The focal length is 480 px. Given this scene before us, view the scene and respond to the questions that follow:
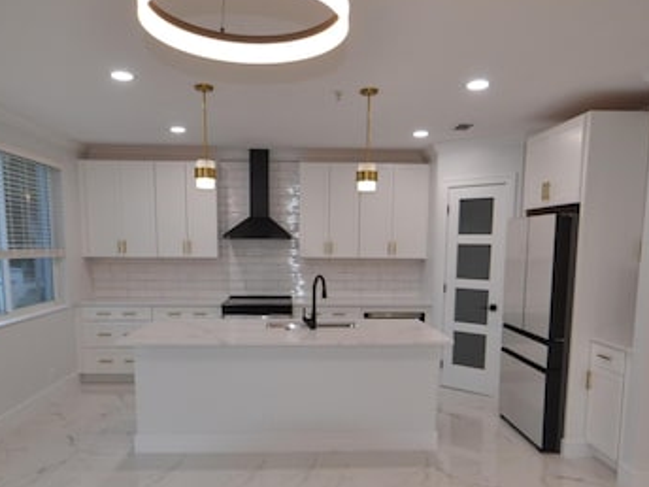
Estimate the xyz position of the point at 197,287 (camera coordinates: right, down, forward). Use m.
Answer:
(-1.46, 0.54, 5.52)

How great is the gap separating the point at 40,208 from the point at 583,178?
4.66m

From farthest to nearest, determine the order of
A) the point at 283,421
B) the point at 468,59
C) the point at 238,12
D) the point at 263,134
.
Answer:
the point at 263,134 → the point at 283,421 → the point at 468,59 → the point at 238,12

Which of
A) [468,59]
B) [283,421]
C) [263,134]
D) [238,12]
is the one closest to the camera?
[238,12]

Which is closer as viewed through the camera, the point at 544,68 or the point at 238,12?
the point at 238,12

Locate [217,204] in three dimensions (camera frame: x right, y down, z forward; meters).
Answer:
(-1.18, -0.40, 5.44)

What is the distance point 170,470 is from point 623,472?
2910 millimetres

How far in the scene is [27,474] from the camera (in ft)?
9.76

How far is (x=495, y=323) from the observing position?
14.8 ft

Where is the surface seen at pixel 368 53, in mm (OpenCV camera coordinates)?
(244, -995, 2692)

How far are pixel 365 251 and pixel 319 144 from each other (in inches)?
48.5

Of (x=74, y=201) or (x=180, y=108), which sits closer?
(x=180, y=108)

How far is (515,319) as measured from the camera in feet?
12.2

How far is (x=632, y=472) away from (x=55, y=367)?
4.84 metres

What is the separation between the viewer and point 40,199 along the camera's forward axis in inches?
185

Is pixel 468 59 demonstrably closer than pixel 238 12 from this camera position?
No

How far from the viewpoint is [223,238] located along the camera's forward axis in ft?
17.8

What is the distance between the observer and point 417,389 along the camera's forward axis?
3347mm

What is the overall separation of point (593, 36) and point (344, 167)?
307 centimetres

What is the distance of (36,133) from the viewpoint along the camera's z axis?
4430 mm

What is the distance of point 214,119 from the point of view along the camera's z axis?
4.18 meters

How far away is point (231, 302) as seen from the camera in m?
5.10

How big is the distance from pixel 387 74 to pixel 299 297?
3056mm
